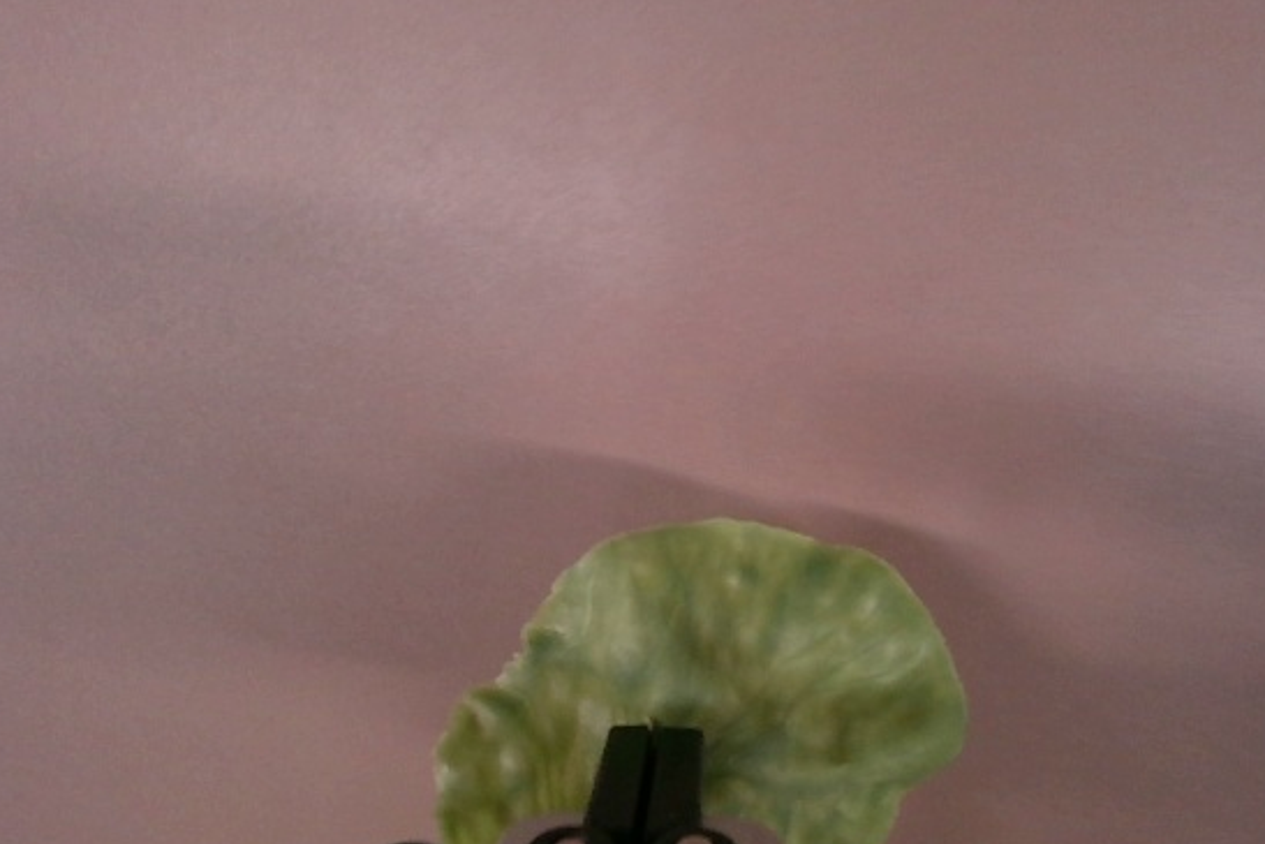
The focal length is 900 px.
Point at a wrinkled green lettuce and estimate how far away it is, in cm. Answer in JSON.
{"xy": [778, 641], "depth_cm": 17.4}
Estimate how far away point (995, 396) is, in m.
0.251
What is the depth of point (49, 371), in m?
0.285
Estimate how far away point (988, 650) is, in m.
0.264
